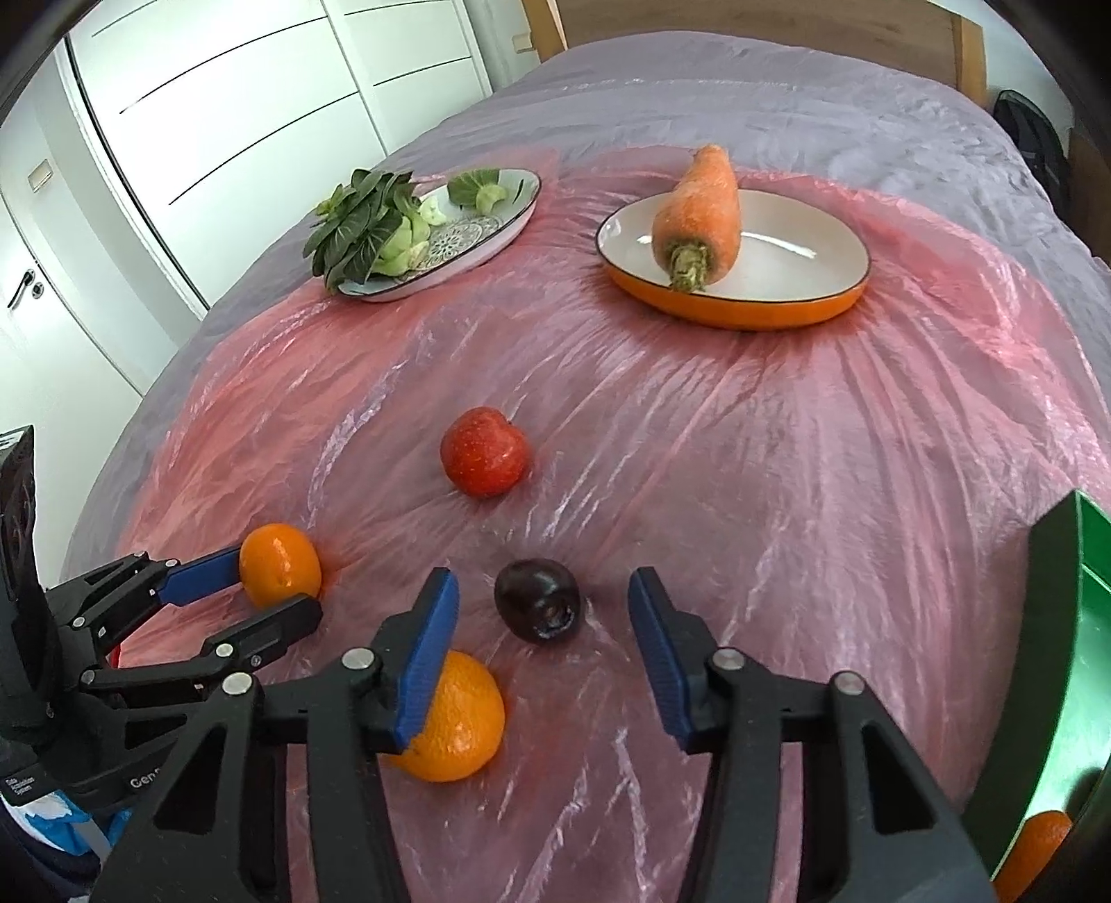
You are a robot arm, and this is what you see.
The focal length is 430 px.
Which of the carrot or the red apple would a right-to-left scan of the image pass over second?

The red apple

If the carrot is handed over to where the red apple sits, which way does it travel in the image, right or left?

Left

Treating the image as a 2D array with row 0 at the bottom, is the red apple in a lower-numbered row than the dark plum?

No

